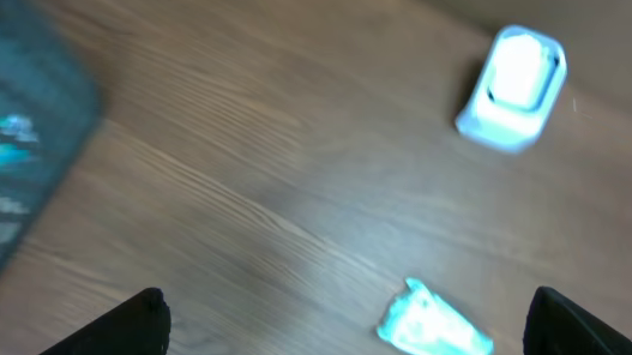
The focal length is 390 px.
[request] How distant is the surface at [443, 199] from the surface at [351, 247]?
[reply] 0.137 metres
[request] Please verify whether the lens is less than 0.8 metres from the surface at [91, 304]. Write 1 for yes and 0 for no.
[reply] 1
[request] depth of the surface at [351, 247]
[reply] 0.488 metres
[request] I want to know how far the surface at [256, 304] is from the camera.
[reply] 0.467 metres
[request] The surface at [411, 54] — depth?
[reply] 0.550 metres
